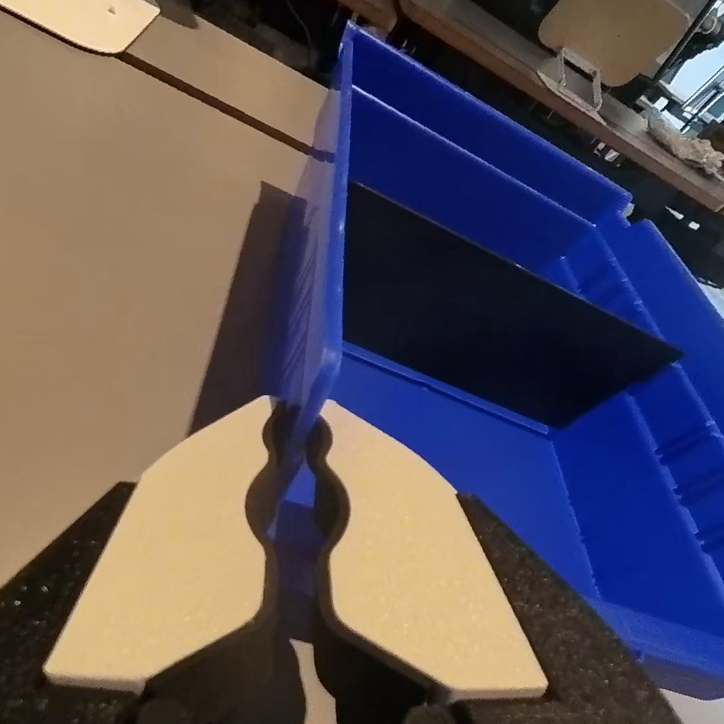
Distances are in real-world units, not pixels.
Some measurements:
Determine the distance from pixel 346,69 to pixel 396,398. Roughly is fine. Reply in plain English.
~15 centimeters
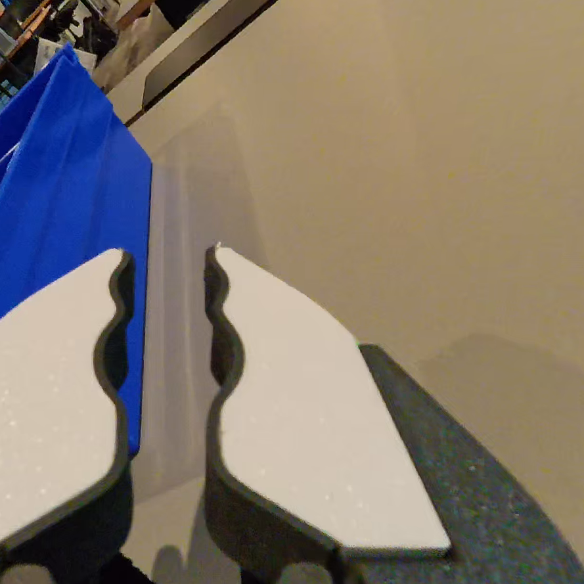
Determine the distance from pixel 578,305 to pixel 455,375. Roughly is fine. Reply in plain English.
~3 centimeters
